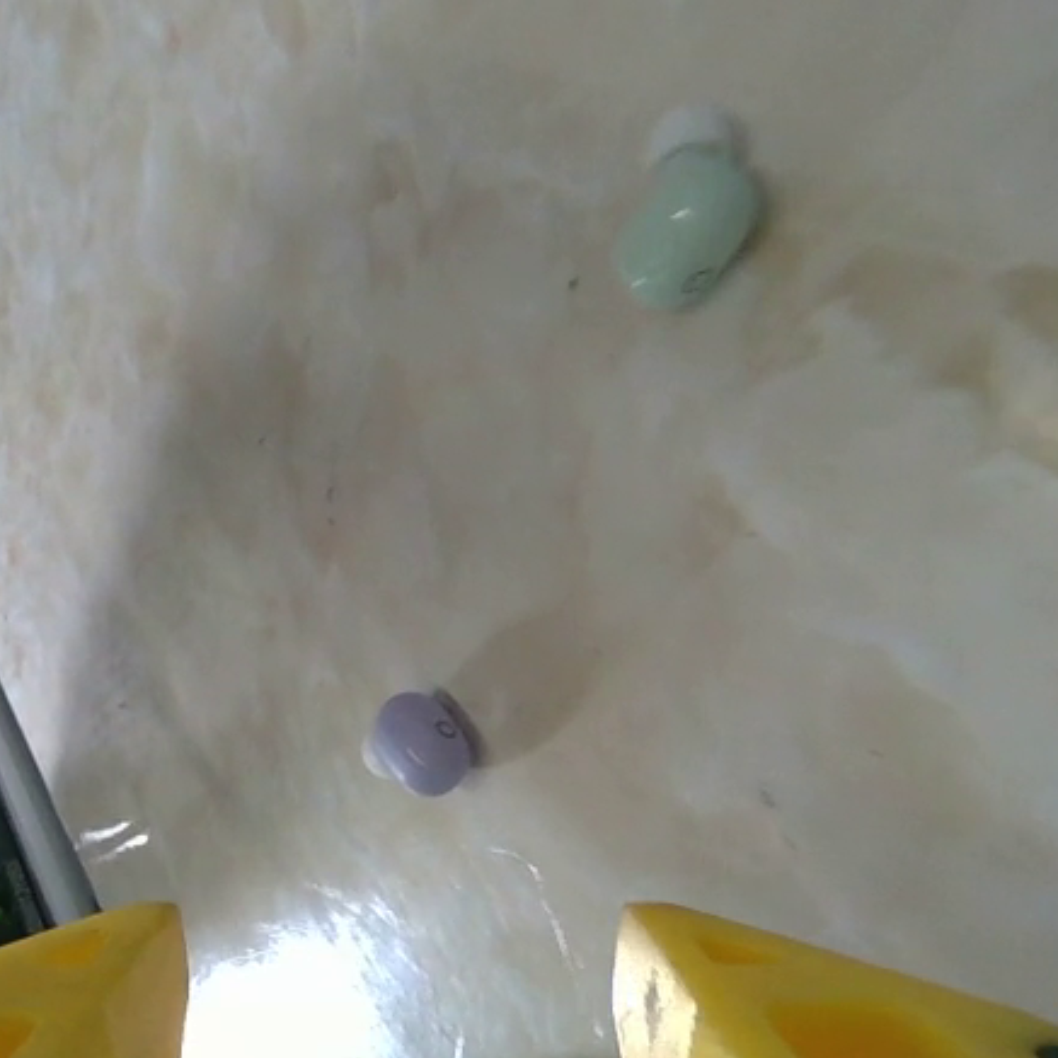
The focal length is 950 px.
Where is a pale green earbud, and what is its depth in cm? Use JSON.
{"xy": [681, 240], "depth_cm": 13.0}
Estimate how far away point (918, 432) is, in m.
0.117
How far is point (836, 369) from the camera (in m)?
0.125
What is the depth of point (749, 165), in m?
0.133
